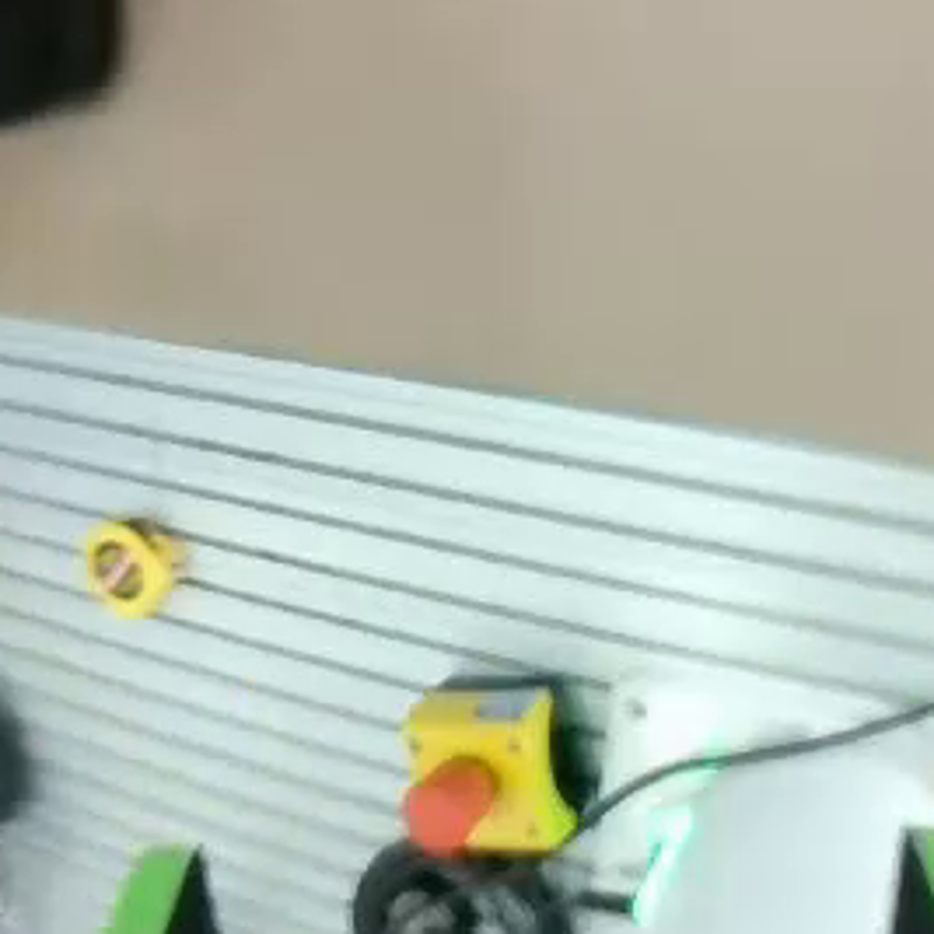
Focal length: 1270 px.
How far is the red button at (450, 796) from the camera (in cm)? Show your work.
True size ≈ 5.1 cm
Opposite edges: (420, 844), (475, 759)
Size in pixels = √((475 - 420)² + (844 - 759)²) = 101 px
Distance = focal length × true size / size in pixels = 1270 × 5.1 / 101 = 64.1 cm
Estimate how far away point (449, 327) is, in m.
0.476
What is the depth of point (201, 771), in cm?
81.0
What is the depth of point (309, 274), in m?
0.491
